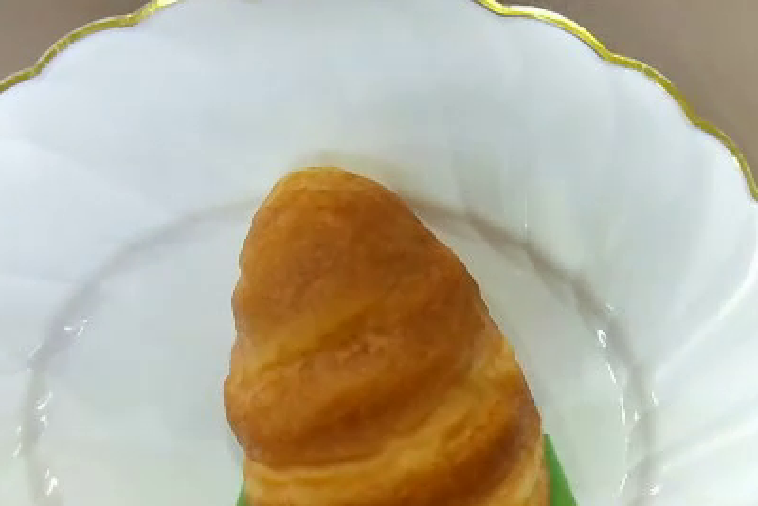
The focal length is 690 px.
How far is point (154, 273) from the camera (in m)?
0.123
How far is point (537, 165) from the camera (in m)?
0.112
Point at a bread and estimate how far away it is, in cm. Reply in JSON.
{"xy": [381, 438], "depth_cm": 10.6}
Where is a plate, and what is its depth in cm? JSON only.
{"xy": [12, 285], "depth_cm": 12.3}
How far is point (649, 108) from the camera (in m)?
0.104
